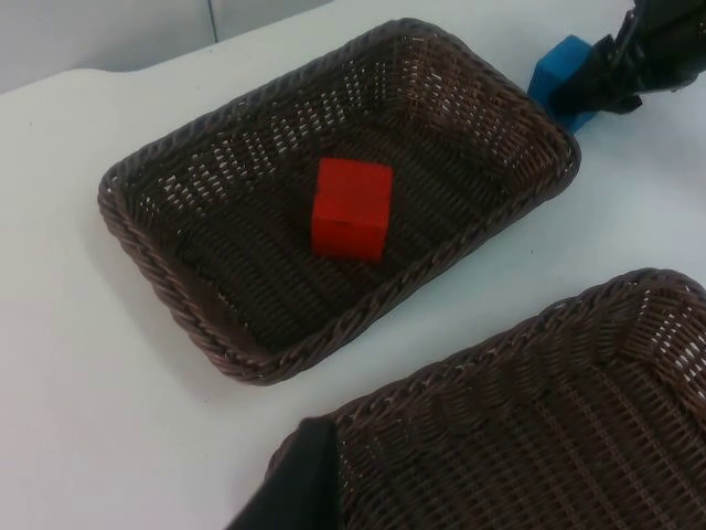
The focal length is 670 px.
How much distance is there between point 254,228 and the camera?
0.490 m

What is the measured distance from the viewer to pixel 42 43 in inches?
21.91

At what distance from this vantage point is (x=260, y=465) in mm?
416

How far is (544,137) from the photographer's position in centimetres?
48.1

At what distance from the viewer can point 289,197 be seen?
507mm

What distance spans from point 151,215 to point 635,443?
1.130ft

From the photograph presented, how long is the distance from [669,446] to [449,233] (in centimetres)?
19.9

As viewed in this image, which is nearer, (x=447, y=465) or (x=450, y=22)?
(x=447, y=465)

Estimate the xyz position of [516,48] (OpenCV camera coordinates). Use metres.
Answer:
(0.145, -0.210, 0.624)

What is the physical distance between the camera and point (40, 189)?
518mm

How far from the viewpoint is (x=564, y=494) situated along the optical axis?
8.9 centimetres

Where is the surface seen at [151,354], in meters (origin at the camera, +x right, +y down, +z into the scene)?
(-0.137, 0.052, 0.451)

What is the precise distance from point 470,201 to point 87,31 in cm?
34.9

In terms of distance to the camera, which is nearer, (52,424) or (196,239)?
(52,424)

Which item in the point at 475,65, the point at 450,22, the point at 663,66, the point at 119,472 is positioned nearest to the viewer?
the point at 119,472

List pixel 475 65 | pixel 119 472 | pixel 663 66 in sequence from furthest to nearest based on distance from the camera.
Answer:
1. pixel 475 65
2. pixel 663 66
3. pixel 119 472

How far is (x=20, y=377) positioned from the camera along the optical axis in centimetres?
43.9

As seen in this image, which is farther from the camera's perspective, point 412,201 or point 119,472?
point 412,201

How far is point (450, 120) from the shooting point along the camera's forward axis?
0.533 metres

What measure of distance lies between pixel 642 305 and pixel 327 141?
0.259 meters

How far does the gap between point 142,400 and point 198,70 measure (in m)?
0.301

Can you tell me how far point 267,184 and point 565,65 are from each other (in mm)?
252

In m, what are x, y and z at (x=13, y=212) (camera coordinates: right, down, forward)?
(-0.255, -0.048, 0.505)
